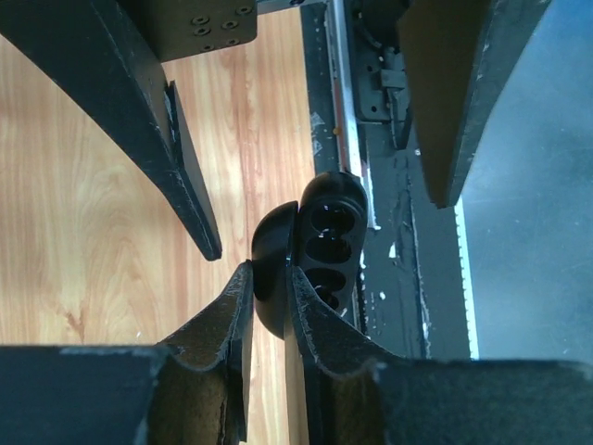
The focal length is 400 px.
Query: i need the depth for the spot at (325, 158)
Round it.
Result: ~15 in
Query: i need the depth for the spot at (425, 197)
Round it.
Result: ~16 in
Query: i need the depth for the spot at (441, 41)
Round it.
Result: ~5 in
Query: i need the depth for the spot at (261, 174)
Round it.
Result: ~14 in
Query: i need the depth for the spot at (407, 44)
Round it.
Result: ~6 in
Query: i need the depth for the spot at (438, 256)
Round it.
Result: ~16 in
